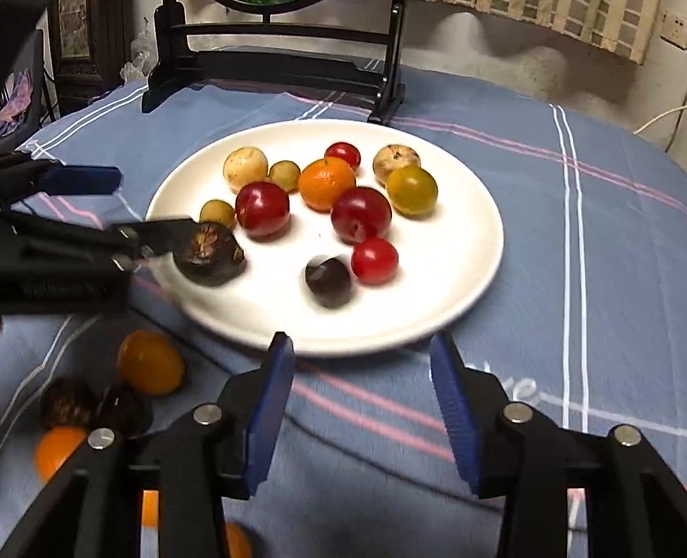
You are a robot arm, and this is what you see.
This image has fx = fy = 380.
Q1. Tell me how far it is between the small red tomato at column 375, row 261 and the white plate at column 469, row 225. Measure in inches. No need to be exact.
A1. 3

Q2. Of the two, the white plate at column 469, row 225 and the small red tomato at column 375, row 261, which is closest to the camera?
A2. small red tomato

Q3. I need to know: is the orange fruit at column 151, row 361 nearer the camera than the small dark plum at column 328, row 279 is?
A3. Yes

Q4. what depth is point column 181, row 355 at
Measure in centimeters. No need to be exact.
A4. 21

